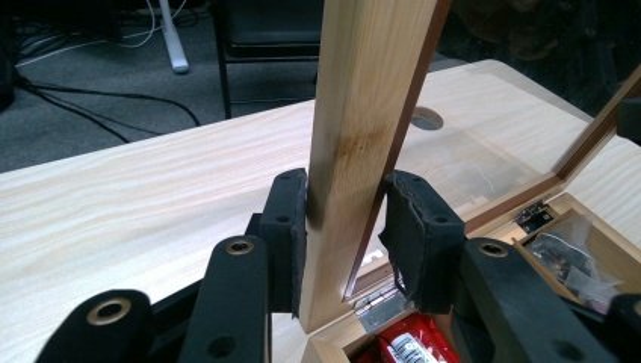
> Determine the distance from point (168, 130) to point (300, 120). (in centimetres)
roughly 102.2 cm
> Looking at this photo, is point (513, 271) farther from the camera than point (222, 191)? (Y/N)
N
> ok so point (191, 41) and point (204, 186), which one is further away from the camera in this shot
point (191, 41)
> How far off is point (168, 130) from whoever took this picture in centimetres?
roughly 124.2 cm
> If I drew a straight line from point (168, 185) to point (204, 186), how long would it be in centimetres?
roughly 3.3 cm
